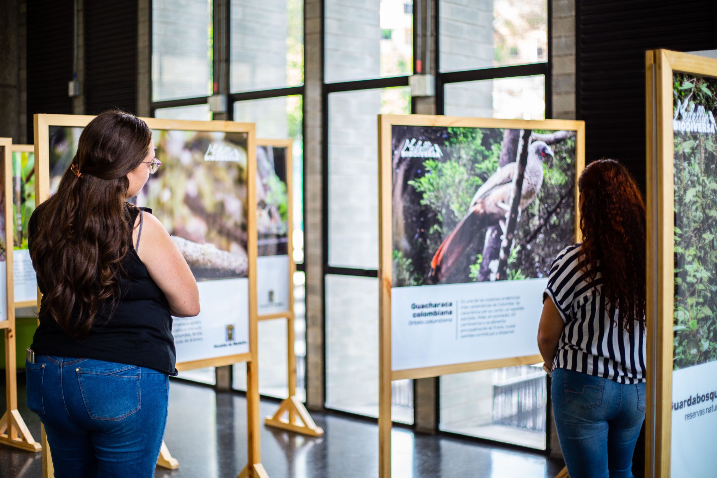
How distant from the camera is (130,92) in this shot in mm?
6559

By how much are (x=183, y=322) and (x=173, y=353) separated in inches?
57.8

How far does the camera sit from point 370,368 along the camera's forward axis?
522cm

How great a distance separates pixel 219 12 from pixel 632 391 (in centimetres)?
470

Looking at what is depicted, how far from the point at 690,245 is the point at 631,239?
0.24m

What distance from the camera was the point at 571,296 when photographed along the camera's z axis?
2.15m

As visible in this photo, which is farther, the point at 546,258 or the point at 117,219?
the point at 546,258

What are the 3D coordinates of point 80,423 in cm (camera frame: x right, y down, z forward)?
(-67, 44, 171)

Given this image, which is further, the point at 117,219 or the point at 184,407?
the point at 184,407

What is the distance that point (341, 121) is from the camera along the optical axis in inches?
204

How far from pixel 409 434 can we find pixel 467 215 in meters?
1.96

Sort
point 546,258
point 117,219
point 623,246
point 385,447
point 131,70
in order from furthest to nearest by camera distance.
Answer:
point 131,70
point 546,258
point 385,447
point 623,246
point 117,219

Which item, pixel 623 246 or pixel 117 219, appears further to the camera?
pixel 623 246

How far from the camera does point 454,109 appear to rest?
462 centimetres

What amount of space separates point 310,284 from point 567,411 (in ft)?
11.0

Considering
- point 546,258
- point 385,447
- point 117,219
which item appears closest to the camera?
point 117,219

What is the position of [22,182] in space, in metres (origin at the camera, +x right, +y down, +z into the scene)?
(-2.49, -0.42, 5.26)

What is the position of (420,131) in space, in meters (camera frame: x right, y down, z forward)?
(0.27, -0.47, 3.13)

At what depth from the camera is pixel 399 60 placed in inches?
193

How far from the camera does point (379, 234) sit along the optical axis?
3012mm

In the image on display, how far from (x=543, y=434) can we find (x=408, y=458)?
85 cm

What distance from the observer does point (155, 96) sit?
636cm

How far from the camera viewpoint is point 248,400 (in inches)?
135
